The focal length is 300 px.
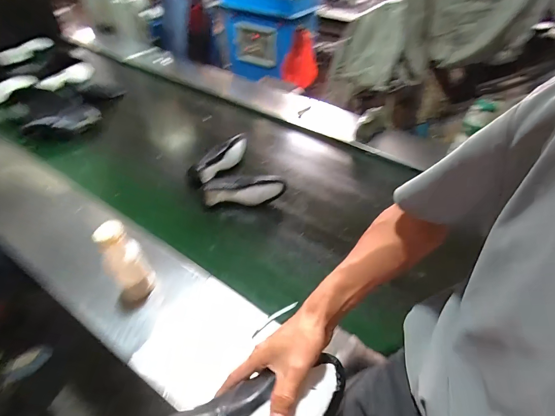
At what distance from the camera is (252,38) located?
2.321 metres

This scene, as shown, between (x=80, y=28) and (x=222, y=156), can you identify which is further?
(x=80, y=28)

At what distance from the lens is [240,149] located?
3.425ft

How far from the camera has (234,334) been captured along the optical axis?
0.639 m

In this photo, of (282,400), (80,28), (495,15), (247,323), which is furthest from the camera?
(80,28)

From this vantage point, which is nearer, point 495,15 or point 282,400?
point 282,400

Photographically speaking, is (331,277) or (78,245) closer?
(331,277)

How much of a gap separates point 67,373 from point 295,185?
3.308 feet

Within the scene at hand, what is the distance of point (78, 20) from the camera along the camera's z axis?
6.703ft

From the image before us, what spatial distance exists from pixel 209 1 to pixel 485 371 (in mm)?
2681

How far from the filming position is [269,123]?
1250 mm

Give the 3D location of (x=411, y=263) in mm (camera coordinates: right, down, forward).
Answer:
(189, 79, 423)

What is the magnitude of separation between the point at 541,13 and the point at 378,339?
4.258 ft

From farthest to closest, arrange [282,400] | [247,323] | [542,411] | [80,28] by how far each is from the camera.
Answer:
[80,28] > [247,323] > [282,400] > [542,411]

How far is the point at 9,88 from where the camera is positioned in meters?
1.287

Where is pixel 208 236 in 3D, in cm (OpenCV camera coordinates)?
(-19.6, 8.2, 86.5)

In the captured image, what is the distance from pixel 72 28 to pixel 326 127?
77.63 inches

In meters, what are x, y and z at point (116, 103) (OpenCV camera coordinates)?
(-0.757, -0.494, 1.438)

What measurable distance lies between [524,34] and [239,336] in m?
1.441

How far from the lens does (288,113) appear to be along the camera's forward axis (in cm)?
134.1

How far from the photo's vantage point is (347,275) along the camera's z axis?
1.313 feet

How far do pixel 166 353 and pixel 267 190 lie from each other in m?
0.493

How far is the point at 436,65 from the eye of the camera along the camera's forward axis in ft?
4.325
